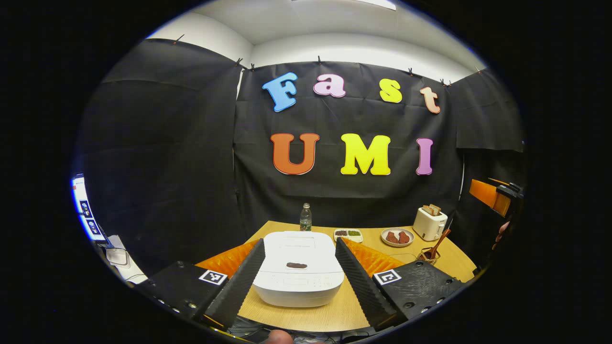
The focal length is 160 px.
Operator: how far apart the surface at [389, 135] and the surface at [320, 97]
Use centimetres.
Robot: about 52.8 centimetres
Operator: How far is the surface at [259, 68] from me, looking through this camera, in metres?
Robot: about 0.869 metres
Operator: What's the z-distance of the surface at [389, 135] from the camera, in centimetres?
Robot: about 85.3 centimetres
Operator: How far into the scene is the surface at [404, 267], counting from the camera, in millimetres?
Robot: about 65 millimetres
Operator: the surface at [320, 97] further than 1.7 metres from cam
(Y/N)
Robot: N
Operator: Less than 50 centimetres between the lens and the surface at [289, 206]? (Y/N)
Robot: N
